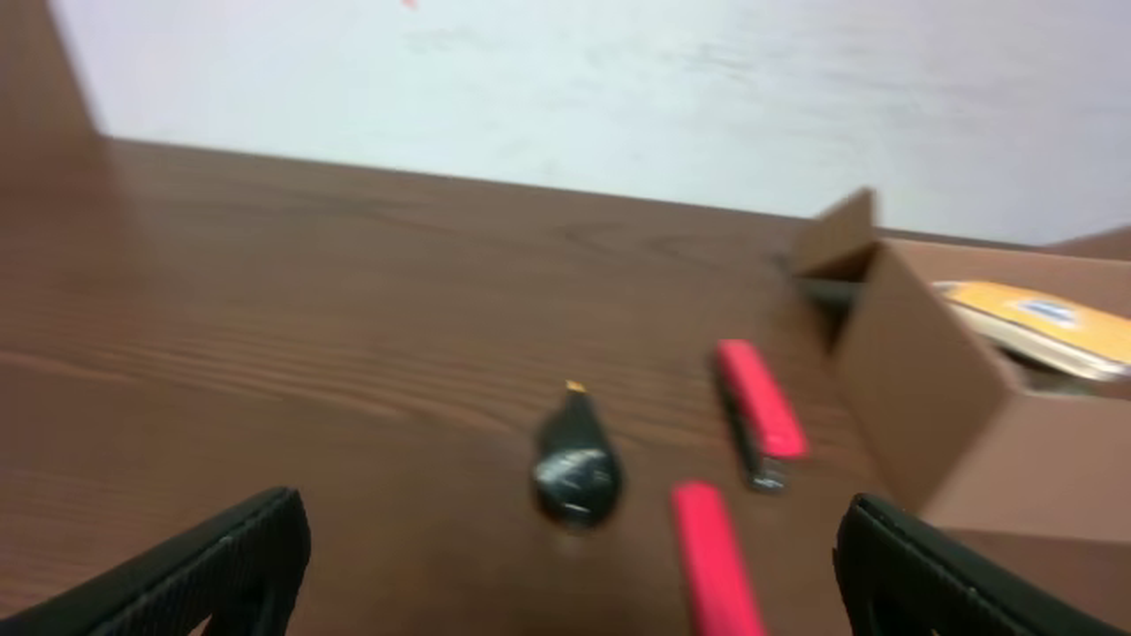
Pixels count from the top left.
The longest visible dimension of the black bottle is 6.0 centimeters.
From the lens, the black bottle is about 28.0 centimeters away.
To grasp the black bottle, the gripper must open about 4.2 centimeters.
